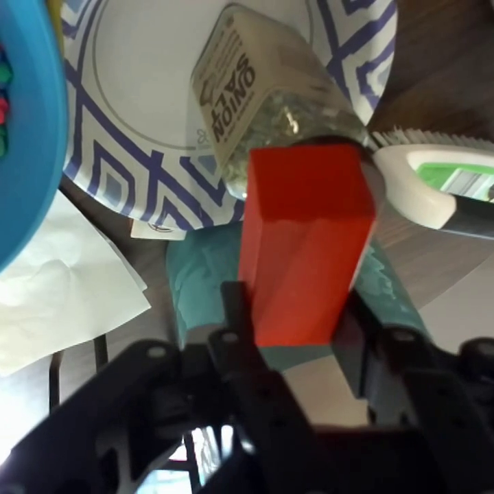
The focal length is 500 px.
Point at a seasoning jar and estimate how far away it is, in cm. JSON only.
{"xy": [272, 103], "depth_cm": 16.8}
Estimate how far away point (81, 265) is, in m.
0.308
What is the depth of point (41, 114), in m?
0.158
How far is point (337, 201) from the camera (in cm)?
13.0
